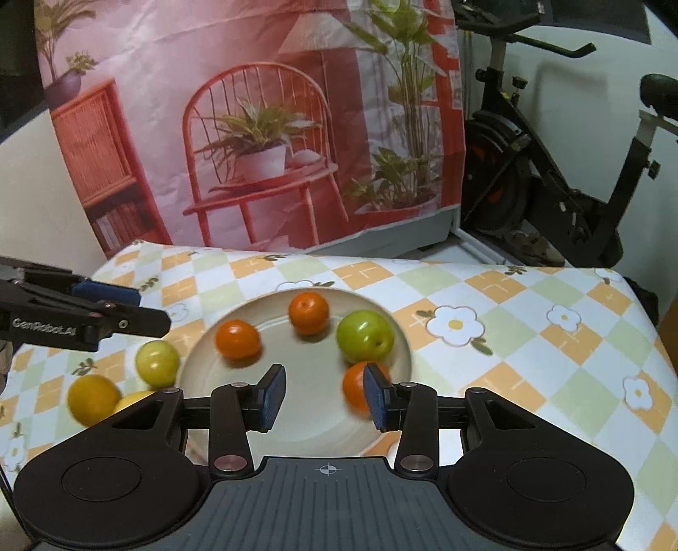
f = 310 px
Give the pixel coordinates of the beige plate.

(x=313, y=428)

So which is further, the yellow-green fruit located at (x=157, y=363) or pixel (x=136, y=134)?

Pixel (x=136, y=134)

